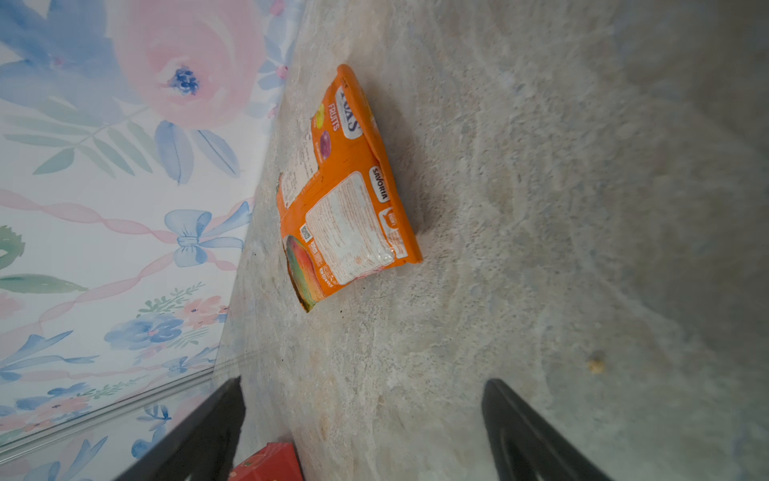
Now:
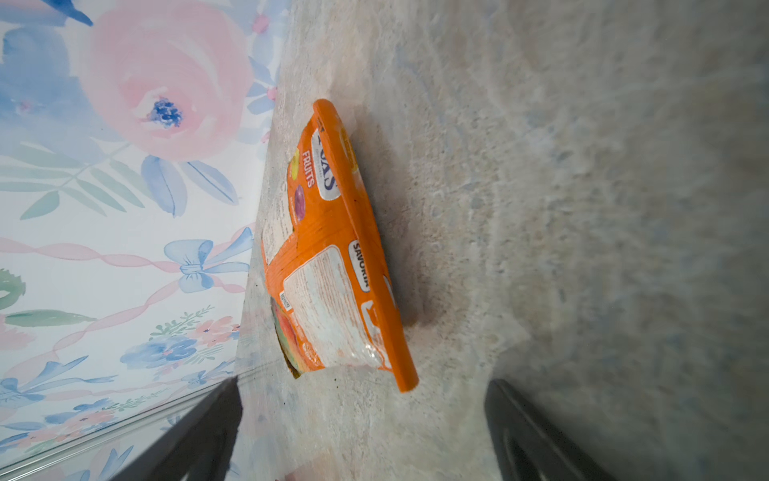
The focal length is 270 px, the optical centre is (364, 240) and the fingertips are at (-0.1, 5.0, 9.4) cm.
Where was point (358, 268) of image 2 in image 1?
[376, 187]
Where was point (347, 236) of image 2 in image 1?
[368, 163]
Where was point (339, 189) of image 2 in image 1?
[361, 129]
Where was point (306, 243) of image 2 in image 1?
[332, 175]
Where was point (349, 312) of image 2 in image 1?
[368, 220]
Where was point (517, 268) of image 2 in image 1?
[492, 168]
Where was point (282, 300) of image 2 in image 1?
[302, 233]
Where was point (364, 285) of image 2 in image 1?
[381, 198]
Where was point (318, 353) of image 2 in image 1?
[335, 272]
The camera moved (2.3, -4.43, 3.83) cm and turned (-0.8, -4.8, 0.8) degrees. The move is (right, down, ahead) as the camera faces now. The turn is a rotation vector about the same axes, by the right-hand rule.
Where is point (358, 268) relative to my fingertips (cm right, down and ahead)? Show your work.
In image 1: (376, 187)
Lens distortion: small
Without the rotation = (376, 187) rotated by (0.8, 4.8, -0.8) degrees = (398, 182)
Shift in y = 182 - 268 = -86 px
Pixels from centre = 182 - 240 = -58 px
Depth = (focal length * move down - pixels from centre * move ahead) / shift = (270 * (-4.43) - (-58) * 3.83) / (-86) = (-1196.1 - (-222.14)) / (-86) = -973.96 / (-86) = 11.3 cm
Right of the camera = (x - centre x) * depth / focal length = (358 - 364) * 11.3 / 270 = -0.3 cm
Down from the camera = (y - centre y) * depth / focal length = (268 - 240) * 11.3 / 270 = 1.2 cm
Offset = (right, down, depth) - fingertips = (-0.3, 1.2, 11.3) - (-0.1, 5.0, 9.4) = (-0.2, -3.8, 1.9) cm
Would closing now pinch that exact spot? no
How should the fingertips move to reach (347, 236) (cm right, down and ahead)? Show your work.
In image 1: (368, 163)
Lens distortion: small
Without the rotation = (368, 163) rotated by (0.8, 4.8, -0.8) degrees = (390, 158)
Shift in y = 158 - 236 = -78 px
Pixels from centre = 158 - 240 = -82 px
Depth = (focal length * move down - pixels from centre * move ahead) / shift = (270 * (-4.43) - (-82) * 3.83) / (-78) = (-1196.1 - (-314.06)) / (-78) = -882.04 / (-78) = 11.3 cm
Right of the camera = (x - centre x) * depth / focal length = (347 - 364) * 11.3 / 270 = -0.7 cm
Down from the camera = (y - centre y) * depth / focal length = (236 - 240) * 11.3 / 270 = -0.2 cm
Offset = (right, down, depth) - fingertips = (-0.7, -0.2, 11.3) - (-0.1, 5.0, 9.4) = (-0.6, -5.2, 1.9) cm
Would closing now pinch that exact spot? no
